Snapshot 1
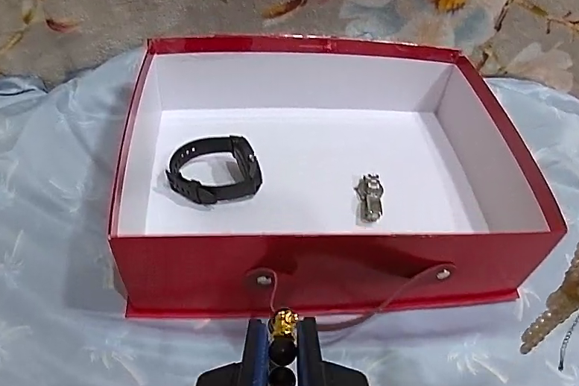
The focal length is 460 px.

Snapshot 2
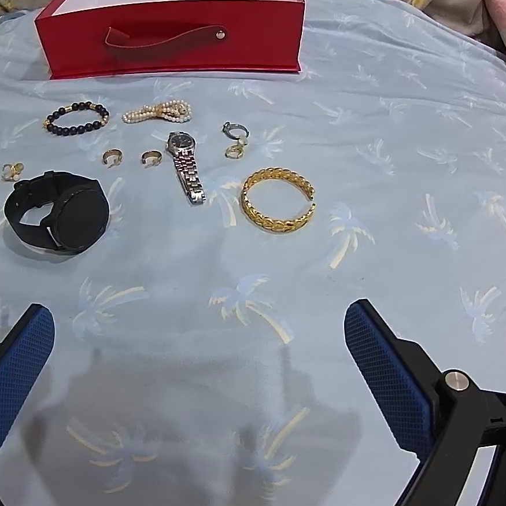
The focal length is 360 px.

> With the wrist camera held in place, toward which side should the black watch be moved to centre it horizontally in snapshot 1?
right
